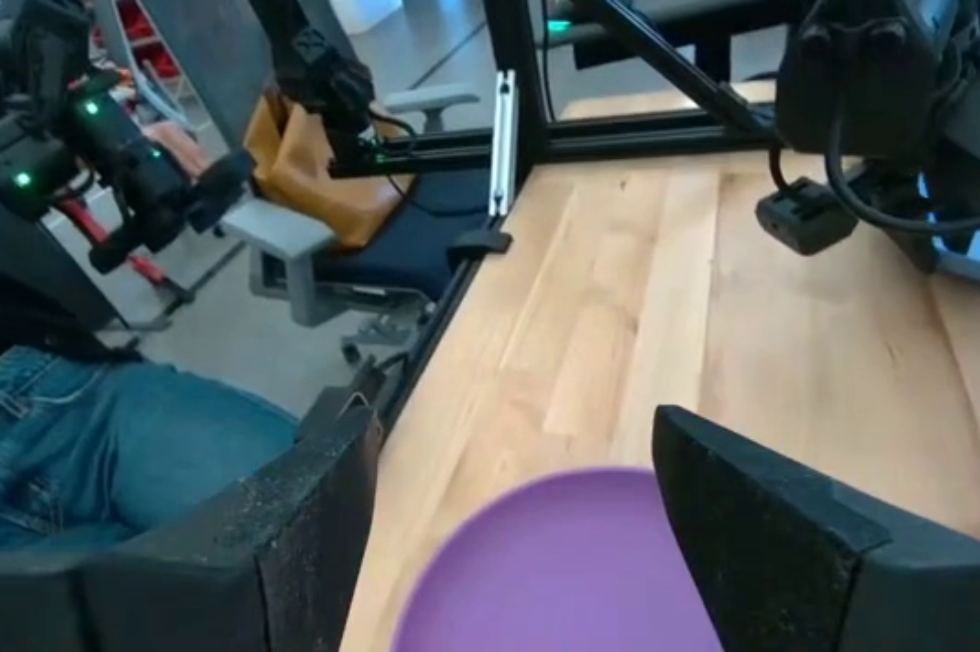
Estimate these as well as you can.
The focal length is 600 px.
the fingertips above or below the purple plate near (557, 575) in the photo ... above
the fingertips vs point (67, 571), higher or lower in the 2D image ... higher
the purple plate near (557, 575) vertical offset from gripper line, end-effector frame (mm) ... 167 down
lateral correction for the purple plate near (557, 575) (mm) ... 36 to the right
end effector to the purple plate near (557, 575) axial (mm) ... 140
